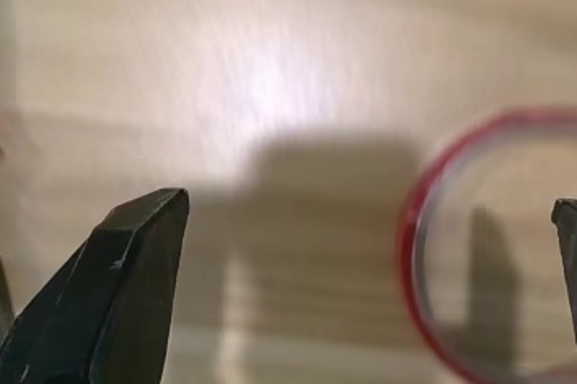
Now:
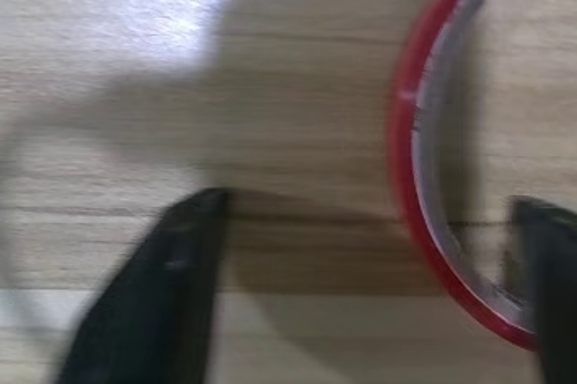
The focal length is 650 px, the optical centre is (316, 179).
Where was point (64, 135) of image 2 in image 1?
hidden
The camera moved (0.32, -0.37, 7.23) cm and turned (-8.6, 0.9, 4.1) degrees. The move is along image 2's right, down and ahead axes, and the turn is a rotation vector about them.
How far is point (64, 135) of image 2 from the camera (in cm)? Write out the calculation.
Match in image 1: hidden, so can't triangulate
Depth by eye ≈ 12.8 cm
